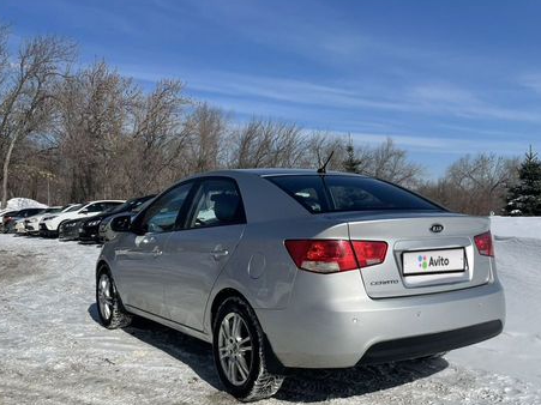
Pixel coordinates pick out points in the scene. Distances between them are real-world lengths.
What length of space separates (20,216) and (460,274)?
96.1ft

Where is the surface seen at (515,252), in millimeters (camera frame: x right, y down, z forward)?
(2821, 571, 6691)

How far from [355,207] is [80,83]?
1917 inches

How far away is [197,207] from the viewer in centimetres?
487

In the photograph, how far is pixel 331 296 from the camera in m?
3.37

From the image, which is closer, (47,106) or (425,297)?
(425,297)

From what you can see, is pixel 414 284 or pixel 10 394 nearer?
pixel 414 284

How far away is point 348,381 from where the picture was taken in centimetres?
437

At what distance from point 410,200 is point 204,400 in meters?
2.04

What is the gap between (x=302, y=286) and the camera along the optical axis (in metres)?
3.45

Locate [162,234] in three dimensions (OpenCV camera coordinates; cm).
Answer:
(-91, 27, 516)

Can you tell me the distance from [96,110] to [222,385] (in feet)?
153

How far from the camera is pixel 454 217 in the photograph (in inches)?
150

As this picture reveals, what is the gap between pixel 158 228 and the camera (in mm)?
5334

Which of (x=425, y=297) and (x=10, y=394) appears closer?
(x=425, y=297)

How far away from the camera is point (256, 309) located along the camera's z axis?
3.77 metres

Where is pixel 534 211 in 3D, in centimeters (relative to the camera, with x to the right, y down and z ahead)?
(1791, 59, 3945)

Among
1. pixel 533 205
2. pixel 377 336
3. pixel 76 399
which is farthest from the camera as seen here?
pixel 533 205

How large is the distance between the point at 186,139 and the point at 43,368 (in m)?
44.9

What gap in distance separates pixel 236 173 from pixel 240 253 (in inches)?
32.3

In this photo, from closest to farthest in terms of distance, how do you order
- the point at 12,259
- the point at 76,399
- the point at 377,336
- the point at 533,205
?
the point at 377,336
the point at 76,399
the point at 12,259
the point at 533,205

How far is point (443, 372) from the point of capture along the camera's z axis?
4.54 meters

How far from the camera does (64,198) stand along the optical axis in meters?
53.1
